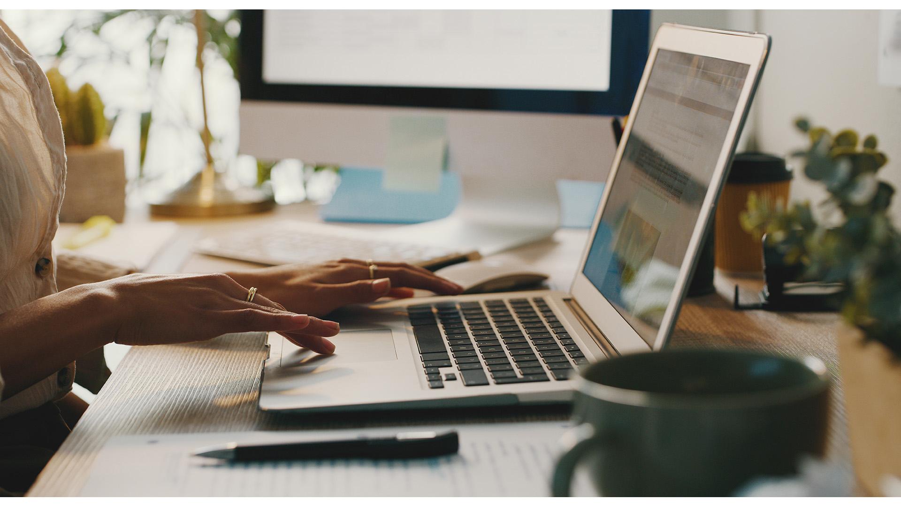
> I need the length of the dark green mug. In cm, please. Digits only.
10.8
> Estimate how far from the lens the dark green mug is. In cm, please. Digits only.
43.4
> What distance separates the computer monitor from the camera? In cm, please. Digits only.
107.6
